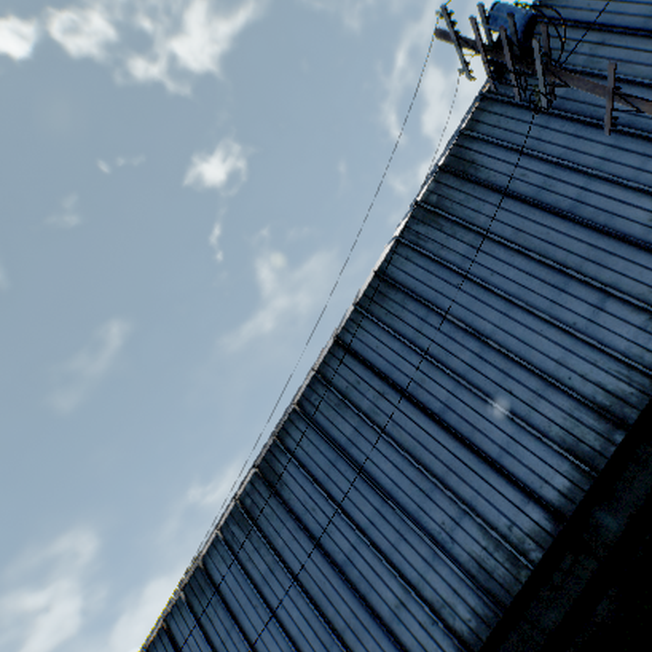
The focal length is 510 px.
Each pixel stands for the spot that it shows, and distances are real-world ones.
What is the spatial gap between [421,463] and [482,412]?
8.14 feet

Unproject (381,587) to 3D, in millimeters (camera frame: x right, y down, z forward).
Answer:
(1765, 7837, 15245)

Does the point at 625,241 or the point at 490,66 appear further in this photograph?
the point at 625,241

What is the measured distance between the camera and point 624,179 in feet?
44.6

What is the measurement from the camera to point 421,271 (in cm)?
1712

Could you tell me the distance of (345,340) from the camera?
60.6 feet

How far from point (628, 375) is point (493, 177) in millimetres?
7600

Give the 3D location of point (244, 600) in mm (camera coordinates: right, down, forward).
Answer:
(-2738, 9666, 18407)

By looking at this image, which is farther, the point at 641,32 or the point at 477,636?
the point at 641,32

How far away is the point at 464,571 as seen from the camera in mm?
13805

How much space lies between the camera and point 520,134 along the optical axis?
16012mm

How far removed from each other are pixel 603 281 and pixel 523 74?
6.36 m

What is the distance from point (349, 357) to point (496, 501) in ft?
22.7

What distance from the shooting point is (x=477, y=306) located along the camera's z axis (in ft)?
50.8

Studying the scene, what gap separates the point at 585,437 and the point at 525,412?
1698 millimetres

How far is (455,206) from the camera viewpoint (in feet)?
55.5

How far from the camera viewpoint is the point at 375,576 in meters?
15.5

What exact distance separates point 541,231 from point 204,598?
17.6 metres

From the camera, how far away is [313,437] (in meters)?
18.3

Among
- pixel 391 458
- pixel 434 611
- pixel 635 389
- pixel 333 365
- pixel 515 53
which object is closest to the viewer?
pixel 515 53

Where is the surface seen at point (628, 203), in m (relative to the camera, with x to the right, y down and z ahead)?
(8.45, -3.41, 13.37)

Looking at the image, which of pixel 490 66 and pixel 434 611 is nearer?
pixel 490 66

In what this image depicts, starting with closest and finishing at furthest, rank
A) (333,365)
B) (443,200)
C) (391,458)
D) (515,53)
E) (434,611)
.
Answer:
(515,53)
(434,611)
(391,458)
(443,200)
(333,365)
